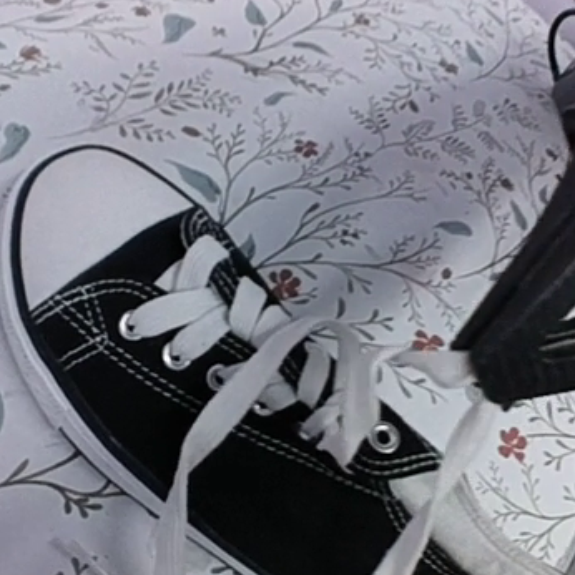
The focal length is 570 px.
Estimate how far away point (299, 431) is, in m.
0.177
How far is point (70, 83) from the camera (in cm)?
24.1
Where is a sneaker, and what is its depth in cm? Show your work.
Pixel: (157, 349)
Edge pixels: (211, 549), (344, 327)
Apparent size = sqrt((344 - 211)^2 + (549 - 327)^2) = 259 px
Physical size: about 8.5 cm
Distance = focal length * physical size / apparent size = 570 * 8.5 / 259 = 18.7 cm
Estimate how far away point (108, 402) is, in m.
0.163
